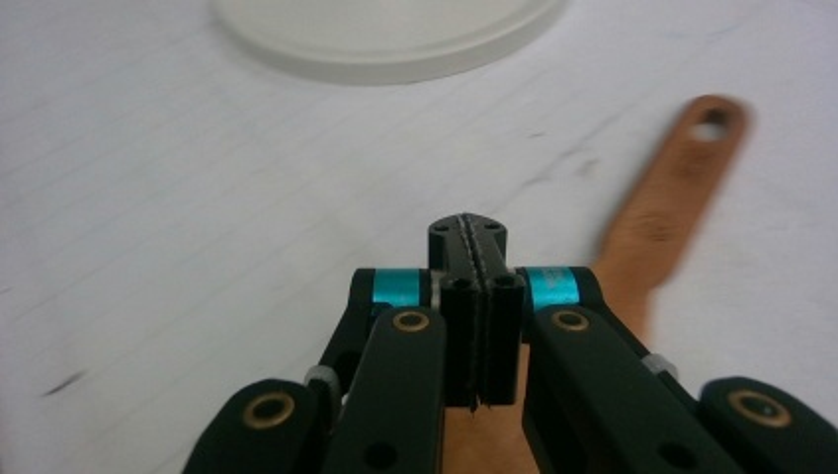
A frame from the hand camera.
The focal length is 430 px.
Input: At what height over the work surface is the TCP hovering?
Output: 0.030 m.
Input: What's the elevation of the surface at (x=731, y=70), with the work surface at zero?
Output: 0.000 m.
